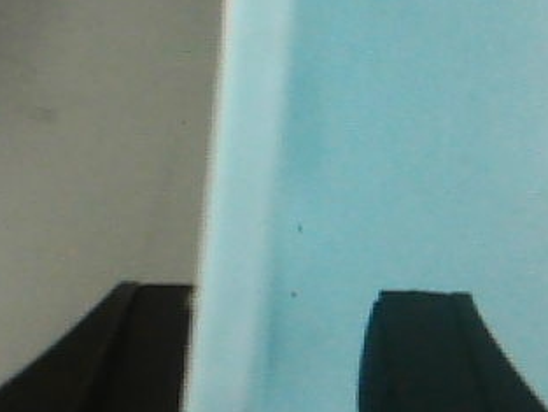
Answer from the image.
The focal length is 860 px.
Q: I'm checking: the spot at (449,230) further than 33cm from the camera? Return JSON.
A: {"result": false}
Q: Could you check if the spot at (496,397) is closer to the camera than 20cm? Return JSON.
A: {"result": true}
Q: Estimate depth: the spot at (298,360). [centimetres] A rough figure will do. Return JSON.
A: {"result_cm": 21}
